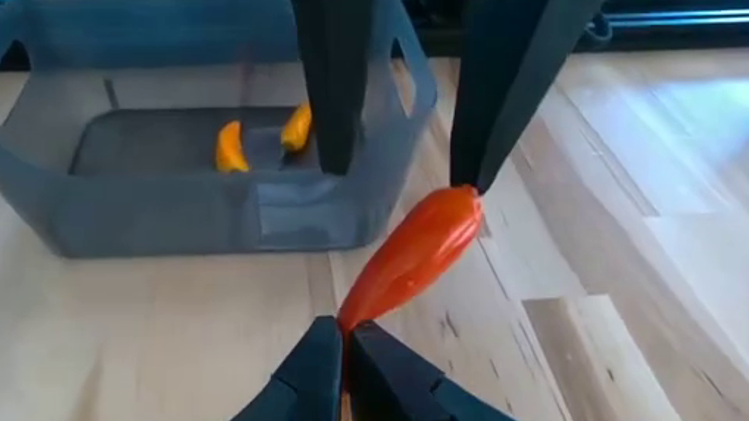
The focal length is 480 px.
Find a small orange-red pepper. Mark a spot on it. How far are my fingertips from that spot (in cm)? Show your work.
Where the fingertips would meet: at (353, 337), depth ≈ 10.9 cm
Small orange-red pepper: at (415, 258), depth ≈ 10.5 cm
Forward = object depth - fingertip depth = 10.5 - 10.9 = -0.4 cm
Right of the fingertips ≈ 1.3 cm
Down from the fingertips ≈ -1.8 cm
Total distance = √(forward² + right² + down²) = √((-0.4)² + 1.3² + (-1.8)²) = 2.3 cm
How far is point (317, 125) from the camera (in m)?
0.108
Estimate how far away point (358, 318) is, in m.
0.103
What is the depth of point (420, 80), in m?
0.206
